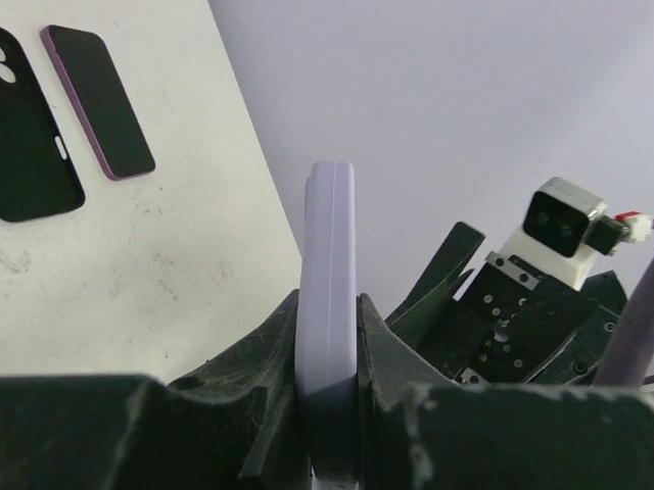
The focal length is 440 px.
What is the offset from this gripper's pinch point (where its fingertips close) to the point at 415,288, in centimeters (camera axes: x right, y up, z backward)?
(5.7, -1.0, -14.1)

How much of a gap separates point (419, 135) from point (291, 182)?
25.2 cm

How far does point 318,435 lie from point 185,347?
0.409 metres

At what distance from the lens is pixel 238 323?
1.872ft

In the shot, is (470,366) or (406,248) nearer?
(470,366)

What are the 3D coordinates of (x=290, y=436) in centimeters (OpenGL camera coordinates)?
(-0.7, -3.7, -8.5)

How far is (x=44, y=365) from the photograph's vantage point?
326 millimetres

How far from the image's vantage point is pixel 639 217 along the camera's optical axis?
0.924 ft

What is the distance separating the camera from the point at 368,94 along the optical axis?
779 mm

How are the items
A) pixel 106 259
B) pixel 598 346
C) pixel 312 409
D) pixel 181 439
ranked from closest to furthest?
pixel 181 439, pixel 312 409, pixel 598 346, pixel 106 259

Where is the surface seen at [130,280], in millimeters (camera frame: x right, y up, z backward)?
(-185, -33, -424)

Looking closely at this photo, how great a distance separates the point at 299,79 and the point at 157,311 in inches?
20.63

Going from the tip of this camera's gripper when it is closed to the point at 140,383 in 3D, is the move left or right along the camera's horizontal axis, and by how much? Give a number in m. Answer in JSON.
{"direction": "left", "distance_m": 0.017}

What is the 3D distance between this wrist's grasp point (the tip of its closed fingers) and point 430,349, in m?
0.184

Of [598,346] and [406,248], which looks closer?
[598,346]

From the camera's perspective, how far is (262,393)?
6.7 cm

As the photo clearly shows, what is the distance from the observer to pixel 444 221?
79.7cm

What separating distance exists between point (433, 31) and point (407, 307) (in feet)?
2.019

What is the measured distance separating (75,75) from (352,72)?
0.474m

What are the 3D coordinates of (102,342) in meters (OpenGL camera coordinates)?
(-0.187, -0.082, -0.377)

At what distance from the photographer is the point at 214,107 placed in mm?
673

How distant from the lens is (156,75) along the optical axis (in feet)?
1.834

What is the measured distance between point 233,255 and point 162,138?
173 mm

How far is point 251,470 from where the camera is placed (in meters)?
0.060

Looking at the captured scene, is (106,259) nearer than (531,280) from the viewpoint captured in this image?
No

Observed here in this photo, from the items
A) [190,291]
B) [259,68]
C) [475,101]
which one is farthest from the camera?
[259,68]

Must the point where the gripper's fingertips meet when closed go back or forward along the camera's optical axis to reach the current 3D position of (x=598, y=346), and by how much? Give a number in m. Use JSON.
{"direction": "forward", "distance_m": 0.102}
